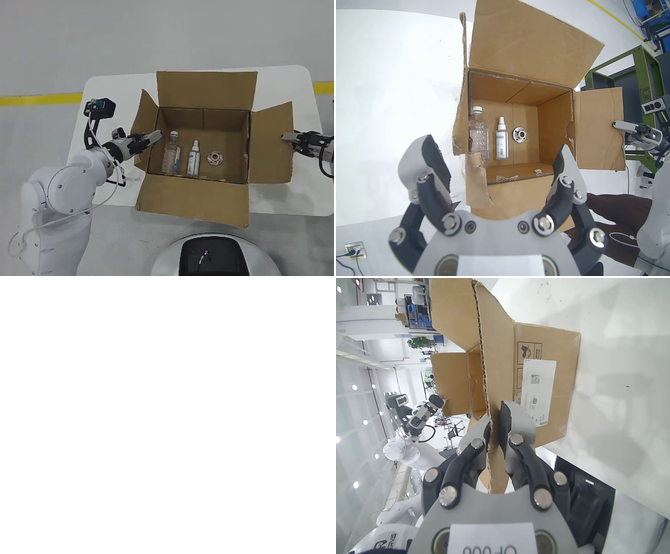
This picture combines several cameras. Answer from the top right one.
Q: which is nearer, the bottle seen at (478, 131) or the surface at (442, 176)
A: surface at (442, 176)
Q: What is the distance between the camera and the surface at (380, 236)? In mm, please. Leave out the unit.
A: 299
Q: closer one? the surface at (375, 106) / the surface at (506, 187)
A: surface at (506, 187)
